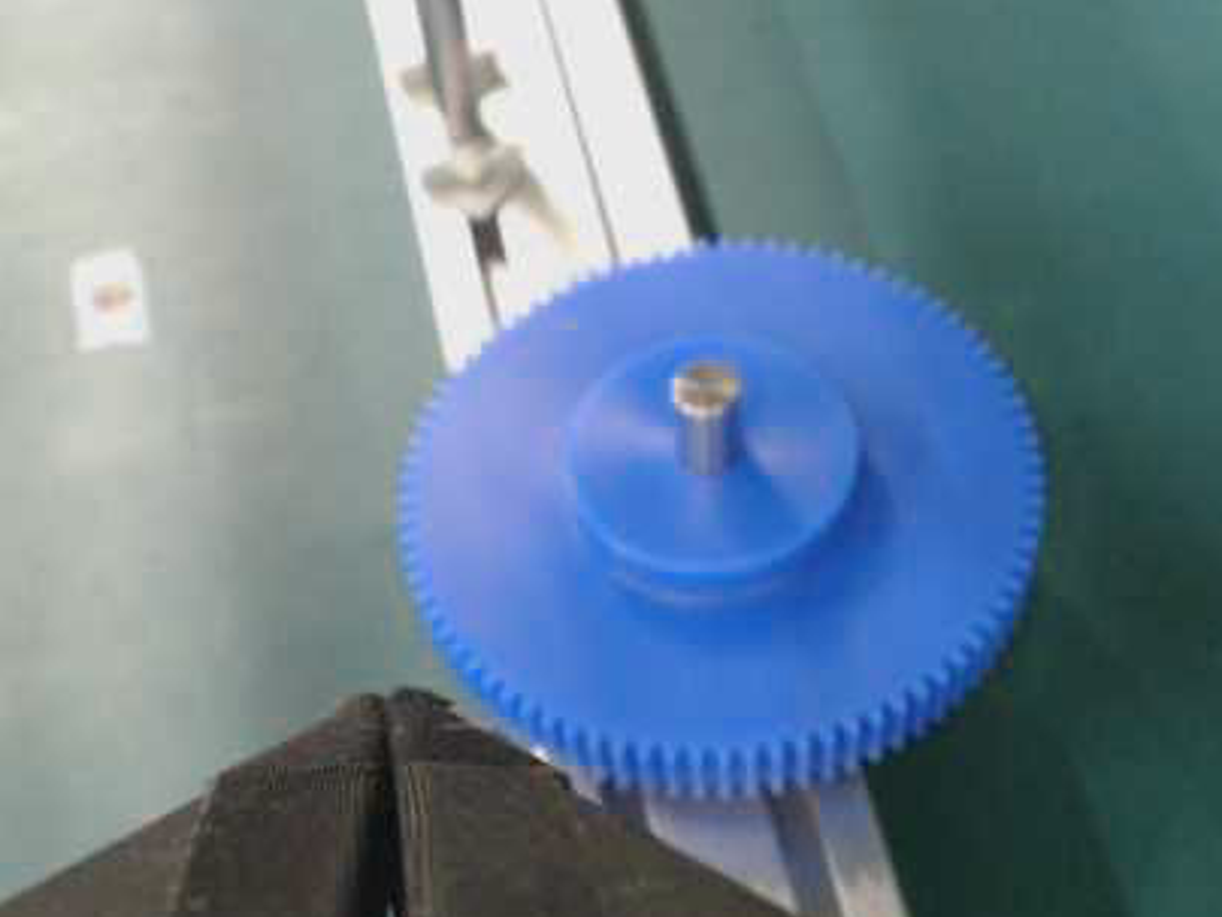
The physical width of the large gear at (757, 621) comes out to 11.9 cm.
